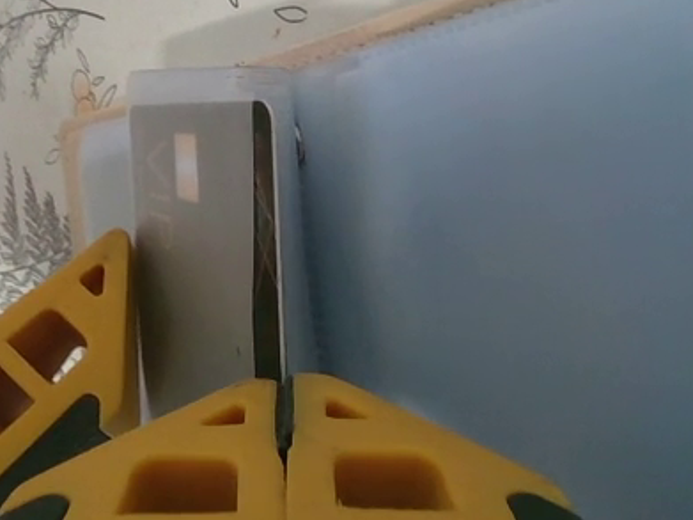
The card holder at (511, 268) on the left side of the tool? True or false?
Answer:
false
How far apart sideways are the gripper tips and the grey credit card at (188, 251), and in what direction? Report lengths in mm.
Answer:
Maybe 16 mm to the left.
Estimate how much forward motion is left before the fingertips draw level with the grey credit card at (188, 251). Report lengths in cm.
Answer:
The grey credit card at (188, 251): 3.1 cm.
